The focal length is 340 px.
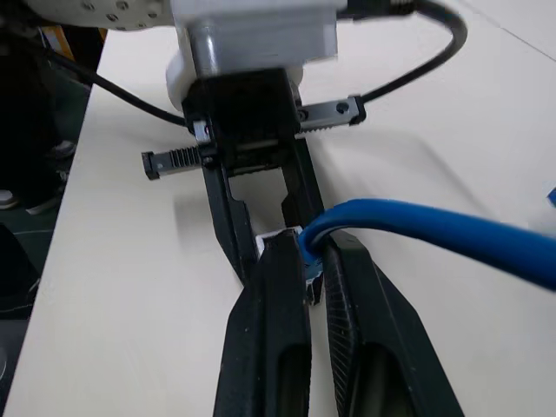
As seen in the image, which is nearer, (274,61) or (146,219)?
(274,61)

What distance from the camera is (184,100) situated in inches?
6.13

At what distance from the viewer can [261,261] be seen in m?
0.08

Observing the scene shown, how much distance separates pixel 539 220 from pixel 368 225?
0.18 metres

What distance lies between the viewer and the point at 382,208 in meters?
0.06

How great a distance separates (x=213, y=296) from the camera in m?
0.16

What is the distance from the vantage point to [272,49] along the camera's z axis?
0.305 ft

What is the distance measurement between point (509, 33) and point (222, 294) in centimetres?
35.6

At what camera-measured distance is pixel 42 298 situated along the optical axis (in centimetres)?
16.8

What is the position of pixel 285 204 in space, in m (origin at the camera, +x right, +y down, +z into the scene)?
(0.006, -0.002, 0.170)

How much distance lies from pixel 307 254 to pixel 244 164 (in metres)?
0.09

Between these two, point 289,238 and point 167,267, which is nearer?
point 289,238

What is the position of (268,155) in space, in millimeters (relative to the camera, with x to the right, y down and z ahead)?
(-2, -26, 162)

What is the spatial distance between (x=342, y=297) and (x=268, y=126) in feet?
0.29

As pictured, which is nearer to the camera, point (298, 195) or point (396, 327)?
point (396, 327)

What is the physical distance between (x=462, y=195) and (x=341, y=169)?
0.237 feet

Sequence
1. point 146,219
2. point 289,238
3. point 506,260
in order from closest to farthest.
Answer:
point 506,260 → point 289,238 → point 146,219

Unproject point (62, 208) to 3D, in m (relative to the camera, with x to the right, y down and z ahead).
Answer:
(-0.127, -0.001, 0.203)

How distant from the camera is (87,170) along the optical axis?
219 millimetres

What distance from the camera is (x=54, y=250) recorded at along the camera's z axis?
185 millimetres

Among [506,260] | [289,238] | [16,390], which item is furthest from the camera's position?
[16,390]

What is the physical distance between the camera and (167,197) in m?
0.20
